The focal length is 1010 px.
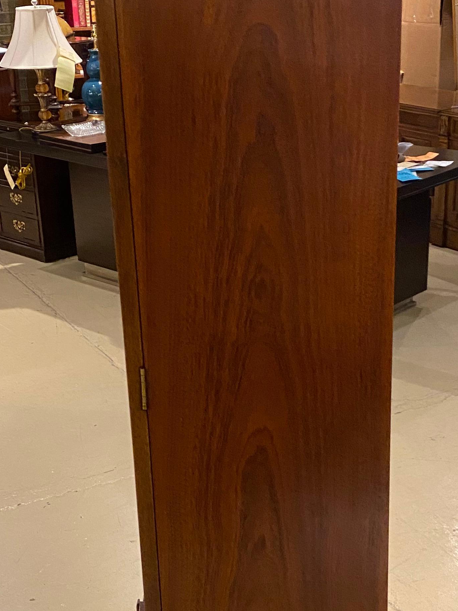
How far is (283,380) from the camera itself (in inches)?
49.8

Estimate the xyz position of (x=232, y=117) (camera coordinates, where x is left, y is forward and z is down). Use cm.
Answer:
(0, 116, -21)

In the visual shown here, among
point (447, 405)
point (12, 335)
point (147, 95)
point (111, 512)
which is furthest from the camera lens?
point (12, 335)

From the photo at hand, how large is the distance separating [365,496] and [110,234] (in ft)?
14.0

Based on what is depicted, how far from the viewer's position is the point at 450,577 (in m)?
2.91

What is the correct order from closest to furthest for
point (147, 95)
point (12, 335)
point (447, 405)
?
point (147, 95)
point (447, 405)
point (12, 335)

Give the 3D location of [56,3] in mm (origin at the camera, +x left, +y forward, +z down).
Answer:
(1219, 7359, -2131)

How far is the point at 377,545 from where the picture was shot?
52.3 inches

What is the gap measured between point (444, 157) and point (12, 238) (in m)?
2.74

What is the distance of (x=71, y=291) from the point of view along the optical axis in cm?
550

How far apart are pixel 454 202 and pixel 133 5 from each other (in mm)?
5068

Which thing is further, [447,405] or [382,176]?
[447,405]

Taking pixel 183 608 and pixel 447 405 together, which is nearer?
pixel 183 608

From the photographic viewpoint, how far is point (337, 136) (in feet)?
3.85

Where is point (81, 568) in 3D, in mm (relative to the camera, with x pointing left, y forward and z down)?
(445, 3031, 797)

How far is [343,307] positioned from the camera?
1.25 m

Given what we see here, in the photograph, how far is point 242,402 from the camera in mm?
1272

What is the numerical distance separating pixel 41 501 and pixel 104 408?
0.73 metres

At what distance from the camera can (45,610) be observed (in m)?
2.83

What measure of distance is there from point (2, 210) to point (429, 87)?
3239mm

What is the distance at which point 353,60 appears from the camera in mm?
1145

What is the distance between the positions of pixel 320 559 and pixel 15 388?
3.17m

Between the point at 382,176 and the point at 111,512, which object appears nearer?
the point at 382,176
